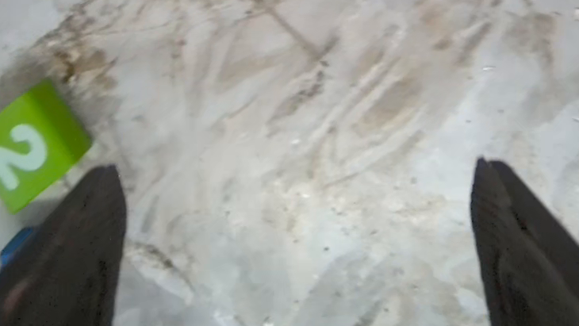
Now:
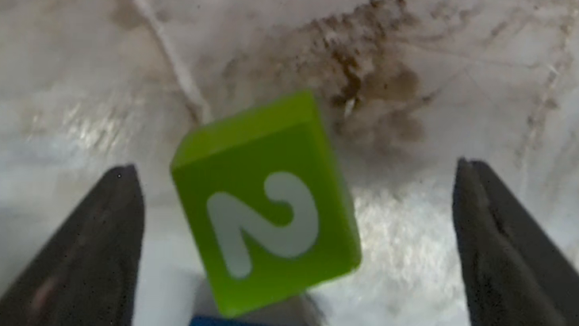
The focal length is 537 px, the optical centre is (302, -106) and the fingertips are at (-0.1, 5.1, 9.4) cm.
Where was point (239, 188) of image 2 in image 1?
[1, 141]
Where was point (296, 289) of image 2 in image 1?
[44, 188]
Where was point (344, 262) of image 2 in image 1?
[67, 163]
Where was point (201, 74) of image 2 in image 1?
out of view
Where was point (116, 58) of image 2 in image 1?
out of view
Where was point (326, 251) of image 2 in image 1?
[53, 160]
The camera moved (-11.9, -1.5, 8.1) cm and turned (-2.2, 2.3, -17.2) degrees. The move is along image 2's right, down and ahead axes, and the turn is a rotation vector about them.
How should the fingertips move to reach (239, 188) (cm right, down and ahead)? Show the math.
Match in image 1: (1, 141)
Lens distortion: small
Corrected for the turn = (1, 141) rotated by (2.2, -2.3, 17.2) degrees = (-81, 19)
Shift in x = -81 - 239 = -320 px
Pixels from centre = -81 - 302 = -383 px
Depth = (focal length * move right - pixels from centre * move ahead) / shift = (537 * (-11.9) - (-383) * 8.1) / (-320) = (-6390.3 - (-3102.3)) / (-320) = -3288 / (-320) = 10.3 cm
Right of the camera: about -1.2 cm
Down from the camera: about 5.3 cm
From the fingertips = (right, down, depth) - fingertips = (-1.2, 5.3, 10.3) - (-0.1, 5.1, 9.4) = (-1.1, 0.2, 0.9) cm
Between the fingers? maybe
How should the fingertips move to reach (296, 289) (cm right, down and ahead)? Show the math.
Match in image 1: (44, 188)
Lens distortion: small
Corrected for the turn = (44, 188) rotated by (2.2, -2.3, 17.2) degrees = (-52, 76)
Shift in x = -52 - 296 = -348 px
Pixels from centre = -52 - 302 = -354 px
Depth = (focal length * move right - pixels from centre * move ahead) / shift = (537 * (-11.9) - (-354) * 8.1) / (-348) = (-6390.3 - (-2867.4)) / (-348) = -3522.9 / (-348) = 10.1 cm
Right of the camera: about -0.1 cm
Down from the camera: about 6.9 cm
From the fingertips = (right, down, depth) - fingertips = (-0.1, 6.9, 10.1) - (-0.1, 5.1, 9.4) = (0.0, 1.8, 0.7) cm
Between the fingers? no
